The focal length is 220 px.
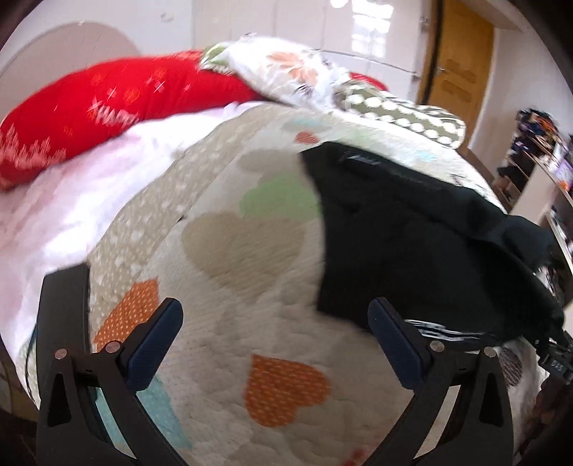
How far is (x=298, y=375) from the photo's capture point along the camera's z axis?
135 millimetres

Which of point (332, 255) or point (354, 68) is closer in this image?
point (332, 255)

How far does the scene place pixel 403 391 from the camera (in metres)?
0.123

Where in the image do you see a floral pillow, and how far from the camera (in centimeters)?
(286, 72), 46.8 centimeters

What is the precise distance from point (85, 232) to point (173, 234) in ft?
0.442

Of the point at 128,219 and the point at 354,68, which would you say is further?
the point at 354,68

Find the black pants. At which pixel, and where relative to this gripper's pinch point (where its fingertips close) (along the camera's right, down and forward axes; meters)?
[411, 251], offset (0.136, -0.018, 0.060)

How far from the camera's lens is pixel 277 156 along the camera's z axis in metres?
0.319

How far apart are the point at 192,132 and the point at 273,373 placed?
394mm

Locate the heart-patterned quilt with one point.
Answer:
(250, 251)

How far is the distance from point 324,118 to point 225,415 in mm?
509

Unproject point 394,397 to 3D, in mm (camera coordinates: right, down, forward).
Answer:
(94, 129, 120)

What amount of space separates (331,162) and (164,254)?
241mm

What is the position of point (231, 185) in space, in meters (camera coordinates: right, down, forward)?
(-0.054, -0.061, 0.267)

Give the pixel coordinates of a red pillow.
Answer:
[89, 118]

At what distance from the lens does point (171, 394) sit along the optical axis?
11.5cm

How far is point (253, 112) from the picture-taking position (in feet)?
1.360

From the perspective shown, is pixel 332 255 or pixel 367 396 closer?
pixel 367 396

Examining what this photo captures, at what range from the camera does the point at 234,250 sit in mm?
204

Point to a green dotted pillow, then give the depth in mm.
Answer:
[404,114], 488 mm

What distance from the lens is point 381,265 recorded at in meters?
0.182

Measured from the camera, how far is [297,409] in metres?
0.118
